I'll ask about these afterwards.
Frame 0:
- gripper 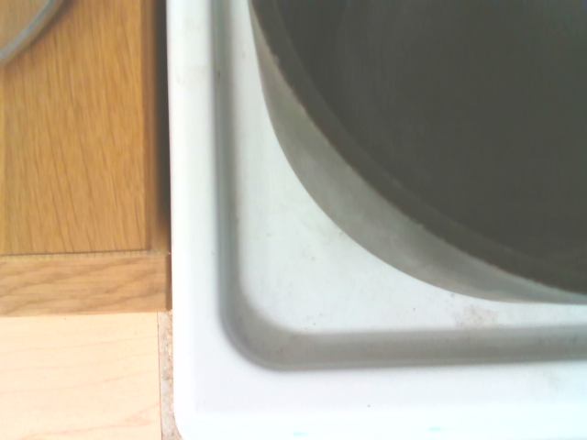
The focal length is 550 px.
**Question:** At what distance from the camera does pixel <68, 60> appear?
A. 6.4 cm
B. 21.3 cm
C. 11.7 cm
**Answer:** B

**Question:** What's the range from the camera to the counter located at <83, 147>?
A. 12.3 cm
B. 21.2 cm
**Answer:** B

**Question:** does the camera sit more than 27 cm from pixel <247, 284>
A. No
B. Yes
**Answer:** A

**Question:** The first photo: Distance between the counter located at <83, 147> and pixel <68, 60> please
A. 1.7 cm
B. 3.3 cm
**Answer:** B

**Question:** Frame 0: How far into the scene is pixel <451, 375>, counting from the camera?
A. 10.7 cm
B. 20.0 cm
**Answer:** B

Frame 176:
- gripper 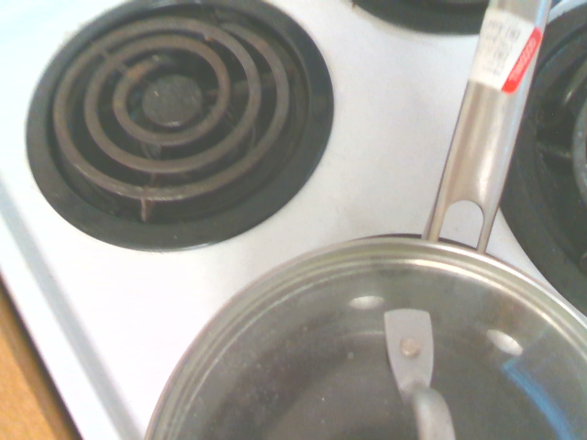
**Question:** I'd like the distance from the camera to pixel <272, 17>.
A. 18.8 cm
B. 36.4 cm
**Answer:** B

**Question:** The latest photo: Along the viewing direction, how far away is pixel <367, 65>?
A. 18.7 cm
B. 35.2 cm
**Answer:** B

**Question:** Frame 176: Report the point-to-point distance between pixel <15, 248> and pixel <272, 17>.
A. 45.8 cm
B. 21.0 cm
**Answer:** B

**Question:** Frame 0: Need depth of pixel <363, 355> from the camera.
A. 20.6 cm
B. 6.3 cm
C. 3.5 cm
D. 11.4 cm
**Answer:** A

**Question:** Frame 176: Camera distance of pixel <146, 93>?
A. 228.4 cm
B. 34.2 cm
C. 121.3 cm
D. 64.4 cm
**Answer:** B

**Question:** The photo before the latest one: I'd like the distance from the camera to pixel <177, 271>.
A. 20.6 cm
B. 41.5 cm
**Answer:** A

